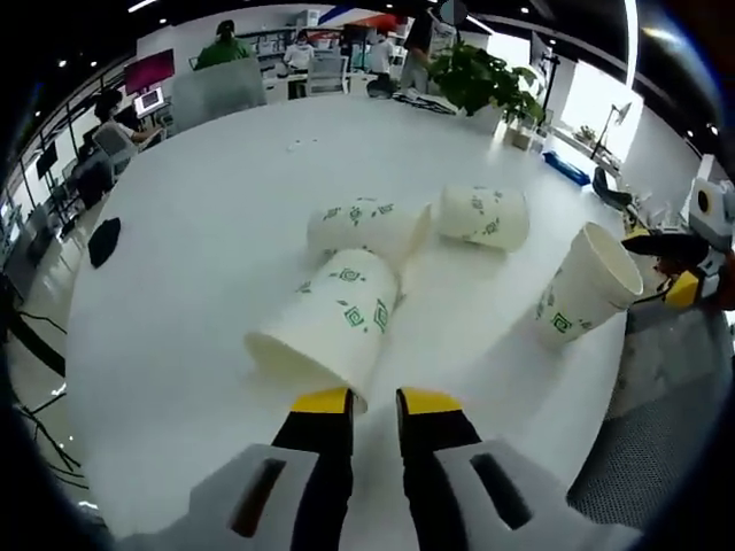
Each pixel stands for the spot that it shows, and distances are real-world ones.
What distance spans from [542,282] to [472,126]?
66.2 cm

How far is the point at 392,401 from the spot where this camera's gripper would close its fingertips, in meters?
0.042

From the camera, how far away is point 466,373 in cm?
16.0

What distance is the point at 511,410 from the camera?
0.141 meters

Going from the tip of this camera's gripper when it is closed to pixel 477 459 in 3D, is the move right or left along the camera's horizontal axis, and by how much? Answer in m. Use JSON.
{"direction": "right", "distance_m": 0.031}

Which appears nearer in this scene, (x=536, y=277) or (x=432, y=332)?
(x=432, y=332)

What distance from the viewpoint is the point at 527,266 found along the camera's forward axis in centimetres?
24.0

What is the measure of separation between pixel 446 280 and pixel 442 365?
0.266 feet

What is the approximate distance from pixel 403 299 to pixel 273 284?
11.0cm

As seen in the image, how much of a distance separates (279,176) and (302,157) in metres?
0.067

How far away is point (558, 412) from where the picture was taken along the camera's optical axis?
13.6cm

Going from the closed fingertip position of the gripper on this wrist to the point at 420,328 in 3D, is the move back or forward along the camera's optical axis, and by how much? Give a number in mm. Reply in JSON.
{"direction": "forward", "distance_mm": 58}

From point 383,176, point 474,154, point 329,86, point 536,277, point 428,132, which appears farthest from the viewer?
point 329,86

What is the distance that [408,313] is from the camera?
7.46 inches

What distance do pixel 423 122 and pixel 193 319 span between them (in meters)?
0.686

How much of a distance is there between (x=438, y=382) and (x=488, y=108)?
785 millimetres

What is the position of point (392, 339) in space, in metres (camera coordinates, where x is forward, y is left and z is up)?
(0.175, -0.014, -0.047)

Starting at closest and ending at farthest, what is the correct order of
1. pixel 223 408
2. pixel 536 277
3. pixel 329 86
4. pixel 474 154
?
pixel 223 408
pixel 536 277
pixel 474 154
pixel 329 86

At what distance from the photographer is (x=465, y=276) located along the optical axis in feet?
0.724

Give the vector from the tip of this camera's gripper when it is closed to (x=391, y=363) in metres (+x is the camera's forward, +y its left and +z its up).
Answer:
(0.039, -0.015, -0.011)

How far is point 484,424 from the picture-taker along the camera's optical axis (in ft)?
0.446

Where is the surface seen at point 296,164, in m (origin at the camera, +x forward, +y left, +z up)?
(0.334, 0.119, 0.171)

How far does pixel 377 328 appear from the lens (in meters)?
0.124

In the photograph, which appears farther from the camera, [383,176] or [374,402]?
[383,176]

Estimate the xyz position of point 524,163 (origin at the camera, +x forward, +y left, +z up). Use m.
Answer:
(0.487, -0.385, 0.287)

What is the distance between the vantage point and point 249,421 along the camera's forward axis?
124 millimetres

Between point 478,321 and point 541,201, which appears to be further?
point 541,201
